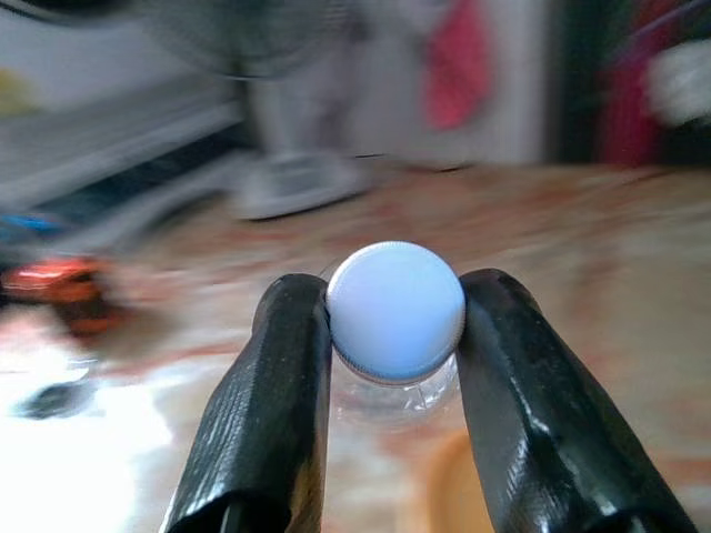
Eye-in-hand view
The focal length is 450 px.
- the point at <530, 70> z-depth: 80.9 cm
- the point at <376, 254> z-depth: 9.5 cm
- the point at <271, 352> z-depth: 6.9 cm
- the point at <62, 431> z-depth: 42.0 cm
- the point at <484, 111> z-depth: 85.7 cm
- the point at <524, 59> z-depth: 80.4 cm
